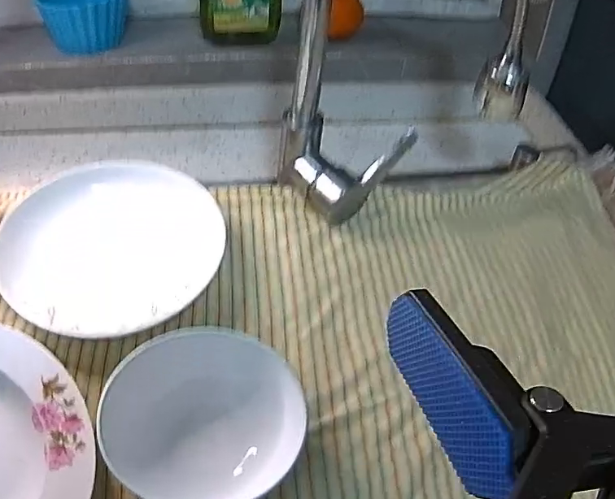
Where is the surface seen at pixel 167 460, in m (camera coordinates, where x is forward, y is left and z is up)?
(0.277, 0.075, -0.130)

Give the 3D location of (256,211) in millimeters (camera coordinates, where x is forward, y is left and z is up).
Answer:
(431, 44, 33)

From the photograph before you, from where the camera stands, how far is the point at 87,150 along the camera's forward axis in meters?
0.51

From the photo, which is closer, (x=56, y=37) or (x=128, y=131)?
(x=56, y=37)

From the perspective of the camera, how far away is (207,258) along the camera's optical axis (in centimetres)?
36.5

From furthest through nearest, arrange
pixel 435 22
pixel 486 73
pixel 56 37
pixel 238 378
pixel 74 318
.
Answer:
pixel 435 22 → pixel 56 37 → pixel 486 73 → pixel 74 318 → pixel 238 378

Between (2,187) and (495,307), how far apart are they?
48.3 cm

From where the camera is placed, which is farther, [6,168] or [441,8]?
[441,8]

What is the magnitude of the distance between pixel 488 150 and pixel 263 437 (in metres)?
0.45

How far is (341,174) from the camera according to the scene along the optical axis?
41.2 centimetres

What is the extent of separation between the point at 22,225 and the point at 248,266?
186 millimetres

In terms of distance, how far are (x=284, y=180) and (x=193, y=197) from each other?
89 mm

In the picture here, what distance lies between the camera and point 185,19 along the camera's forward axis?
0.56 meters

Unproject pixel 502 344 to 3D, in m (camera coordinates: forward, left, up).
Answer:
(0.372, -0.155, -0.078)

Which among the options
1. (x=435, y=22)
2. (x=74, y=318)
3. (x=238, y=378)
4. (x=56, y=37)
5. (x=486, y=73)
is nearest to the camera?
(x=238, y=378)

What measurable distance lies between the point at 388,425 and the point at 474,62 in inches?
17.62

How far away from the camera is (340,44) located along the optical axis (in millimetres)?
546

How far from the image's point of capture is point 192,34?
0.53 metres

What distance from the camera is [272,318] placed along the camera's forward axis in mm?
365

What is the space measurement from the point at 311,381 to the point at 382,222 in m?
0.16

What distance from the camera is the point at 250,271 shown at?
0.39m

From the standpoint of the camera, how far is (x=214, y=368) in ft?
0.96

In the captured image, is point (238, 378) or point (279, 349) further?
point (279, 349)
